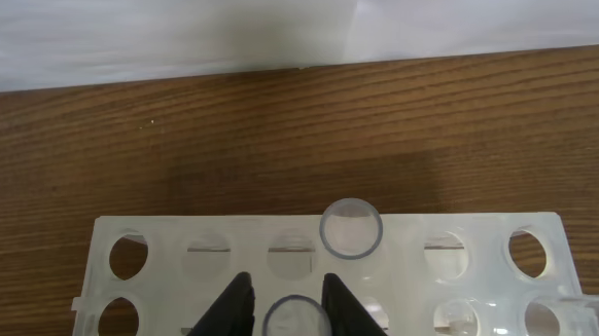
Question: In this picture, how far from the camera is the spot at pixel (48, 166)?
Answer: 23 cm

Question: Where along the depth axis is the spot at pixel (408, 81), counting from the camera?
Answer: 26 cm

Question: The spot at pixel (77, 112) is how far from the camera?
Answer: 25 cm

Question: Is the spot at pixel (423, 83) less than 15 cm away from where the picture was taken? Return a boolean.
Answer: false

Question: What distance separates the spot at pixel (42, 33) from the camera?
Answer: 21 cm

Question: the depth at the spot at pixel (327, 79)?
Answer: 26 cm

Question: Could you tell me how far apart the spot at pixel (48, 166) and the spot at pixel (408, 81) really are?
Answer: 28 cm

Question: I'd like the distance from the camera to the spot at pixel (244, 131).
Answer: 24 cm

